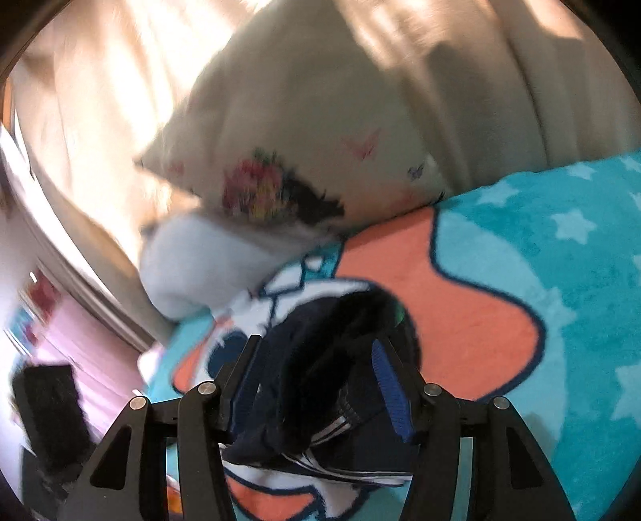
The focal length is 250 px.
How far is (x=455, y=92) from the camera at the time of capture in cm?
19.7

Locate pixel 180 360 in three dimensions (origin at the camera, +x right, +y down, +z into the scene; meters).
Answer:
(-0.272, 0.169, 0.416)

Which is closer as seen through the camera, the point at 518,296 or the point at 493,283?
the point at 518,296

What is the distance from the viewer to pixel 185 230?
0.362 m

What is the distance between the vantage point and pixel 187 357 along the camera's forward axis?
40.5 cm

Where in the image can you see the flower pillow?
[304,168]

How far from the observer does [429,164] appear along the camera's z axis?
0.844 ft

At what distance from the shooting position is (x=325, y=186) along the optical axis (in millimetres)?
264

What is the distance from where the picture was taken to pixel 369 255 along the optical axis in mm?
302

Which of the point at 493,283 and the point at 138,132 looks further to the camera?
the point at 138,132

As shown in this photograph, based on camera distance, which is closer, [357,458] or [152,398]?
[357,458]

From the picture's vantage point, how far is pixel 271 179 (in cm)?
25.7

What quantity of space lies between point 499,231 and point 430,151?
0.133 m

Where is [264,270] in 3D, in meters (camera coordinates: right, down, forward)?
(-0.083, -0.008, 0.387)

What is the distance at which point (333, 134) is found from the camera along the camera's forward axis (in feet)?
0.682

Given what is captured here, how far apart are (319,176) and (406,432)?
24.7 cm

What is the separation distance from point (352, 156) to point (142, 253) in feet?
1.574

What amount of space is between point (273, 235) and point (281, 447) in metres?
0.299
